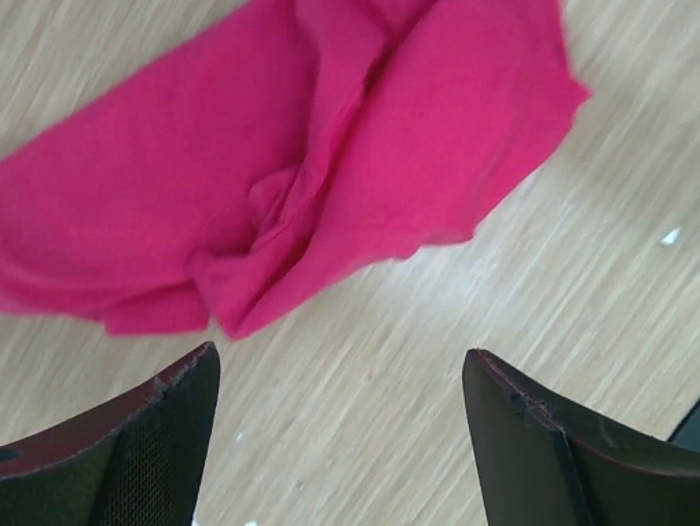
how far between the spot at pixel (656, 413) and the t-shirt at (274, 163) 0.319 metres
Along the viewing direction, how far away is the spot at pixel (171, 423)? 0.106 metres
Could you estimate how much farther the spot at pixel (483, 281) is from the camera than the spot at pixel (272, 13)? 0.055 metres
